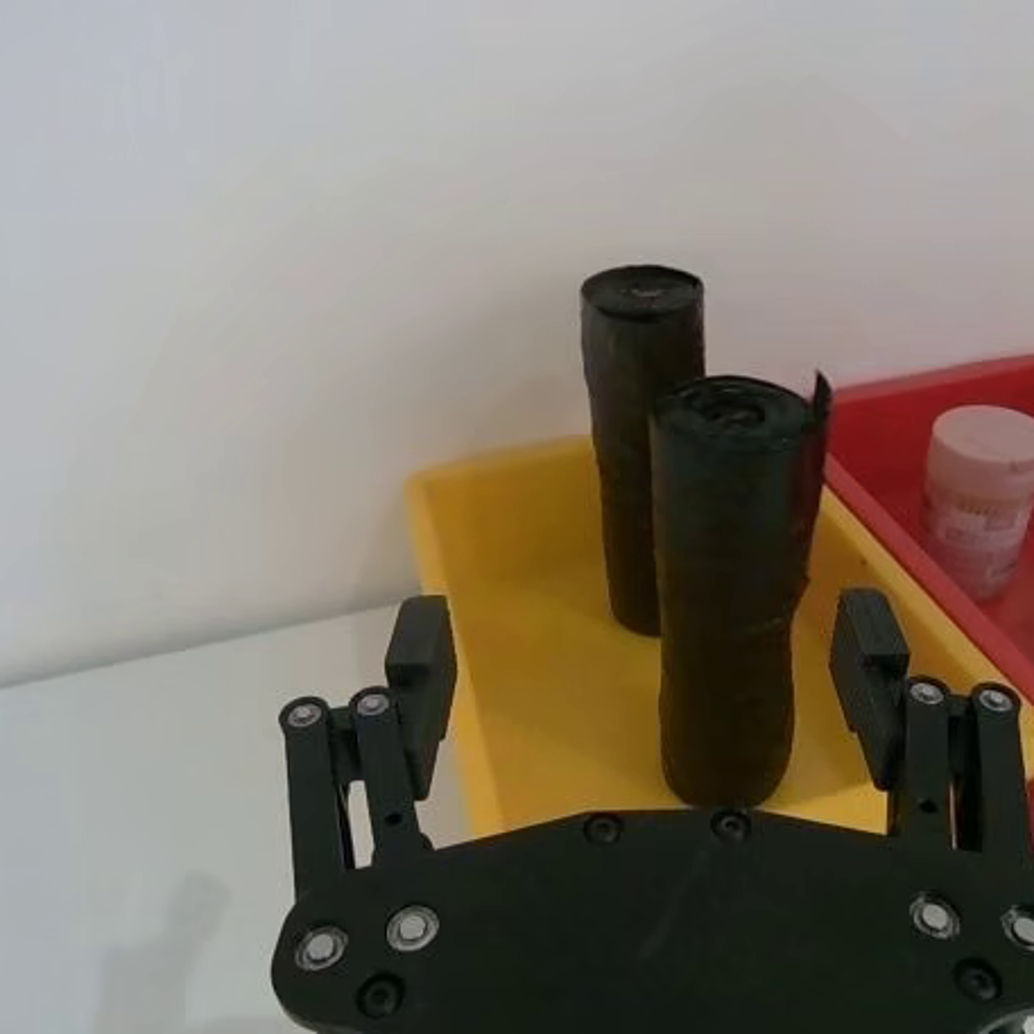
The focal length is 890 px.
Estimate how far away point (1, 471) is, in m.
0.35
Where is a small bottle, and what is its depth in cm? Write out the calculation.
Location: (989, 451)
Edges: (926, 489), (1030, 512)
Apparent size = √((1030 − 926)² + (512 − 489)²) = 107 px
Actual size ≈ 4.6 cm
Depth = focal length × actual size / apparent size = 890 × 4.6 / 107 = 38.3 cm
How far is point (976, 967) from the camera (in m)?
0.11
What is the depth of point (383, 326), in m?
0.36
